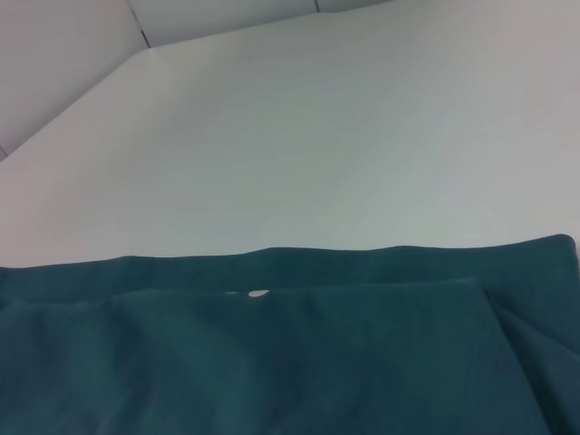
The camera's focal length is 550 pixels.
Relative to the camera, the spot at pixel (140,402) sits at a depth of 34.6 cm.
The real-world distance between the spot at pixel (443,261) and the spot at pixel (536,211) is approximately 7.4 cm.
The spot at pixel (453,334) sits 31.2 cm from the camera.
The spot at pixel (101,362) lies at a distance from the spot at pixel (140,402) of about 5.9 cm.
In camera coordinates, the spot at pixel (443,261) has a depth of 36.3 cm.
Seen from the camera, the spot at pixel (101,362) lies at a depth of 38.8 cm.
